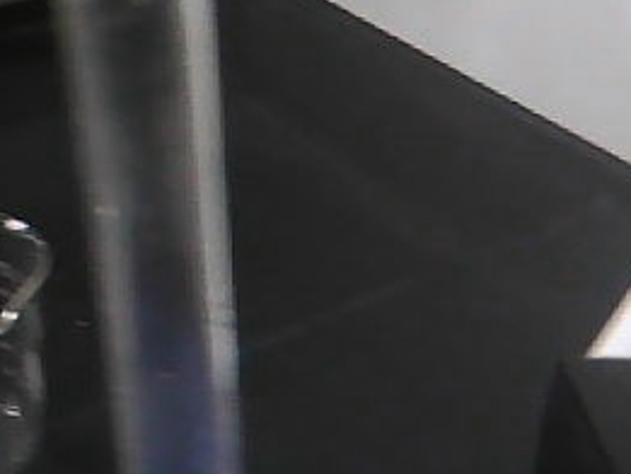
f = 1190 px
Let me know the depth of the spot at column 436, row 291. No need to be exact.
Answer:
About 0.71 m.
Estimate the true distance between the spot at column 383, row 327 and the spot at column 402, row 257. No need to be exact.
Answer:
About 0.08 m.
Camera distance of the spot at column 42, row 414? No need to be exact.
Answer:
About 0.57 m.
